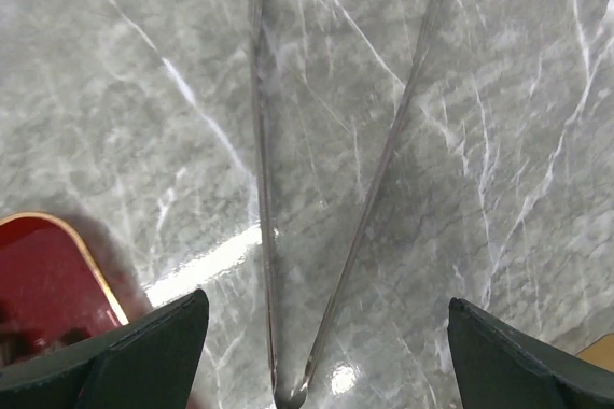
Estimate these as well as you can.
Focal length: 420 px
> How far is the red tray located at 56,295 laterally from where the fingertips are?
16.8 cm to the left.
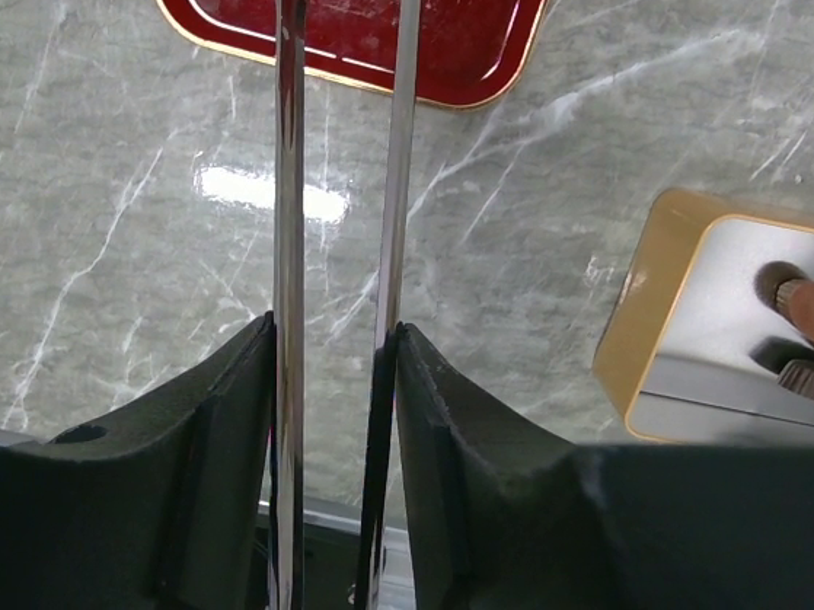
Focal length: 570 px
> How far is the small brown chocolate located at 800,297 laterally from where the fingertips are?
22.0 cm to the right.
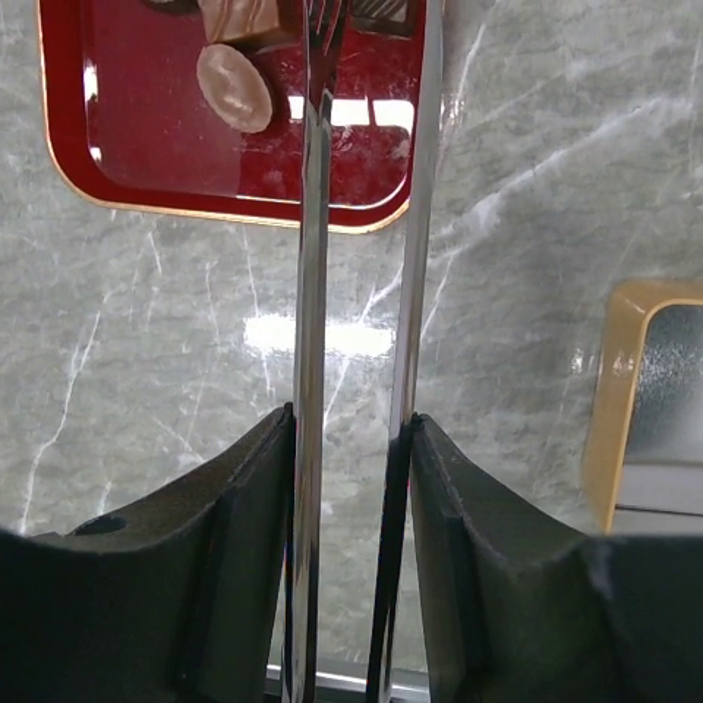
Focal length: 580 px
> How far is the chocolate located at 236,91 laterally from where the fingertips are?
5.3 cm to the left.
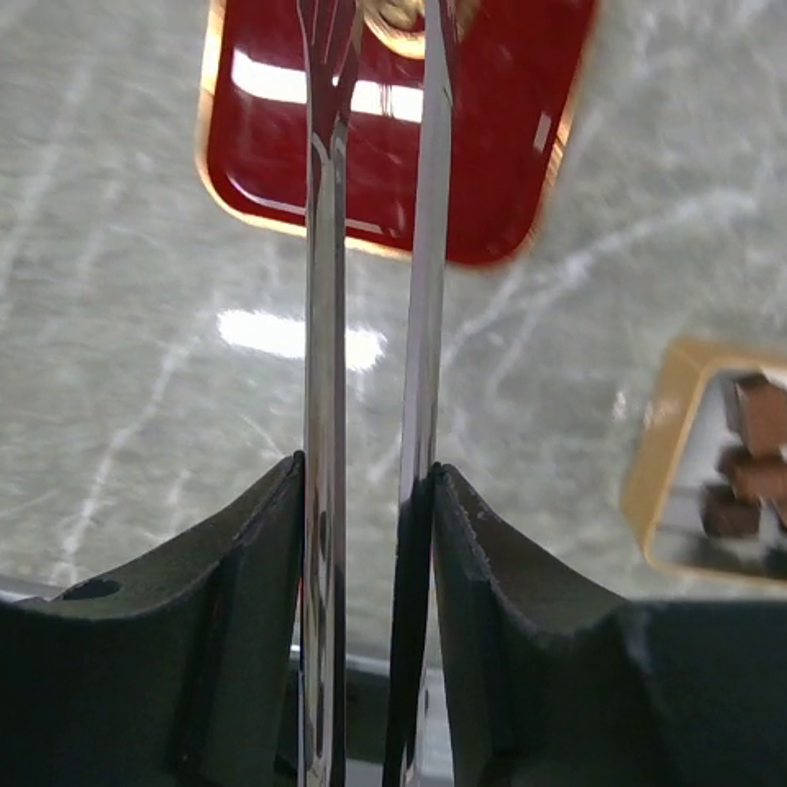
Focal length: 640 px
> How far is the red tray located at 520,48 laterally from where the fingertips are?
6.1 cm to the right.
